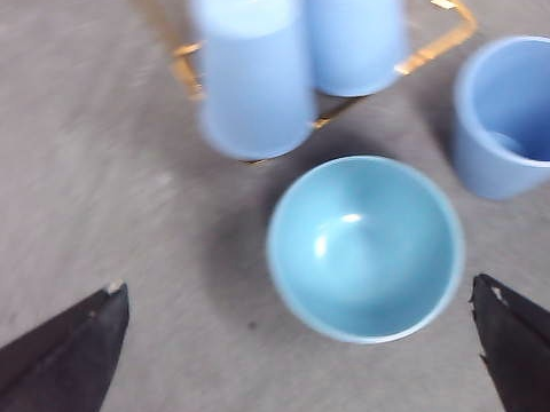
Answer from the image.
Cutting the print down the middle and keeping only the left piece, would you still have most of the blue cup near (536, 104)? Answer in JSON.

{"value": "no"}

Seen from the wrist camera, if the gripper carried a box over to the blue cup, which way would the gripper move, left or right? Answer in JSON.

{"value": "right"}

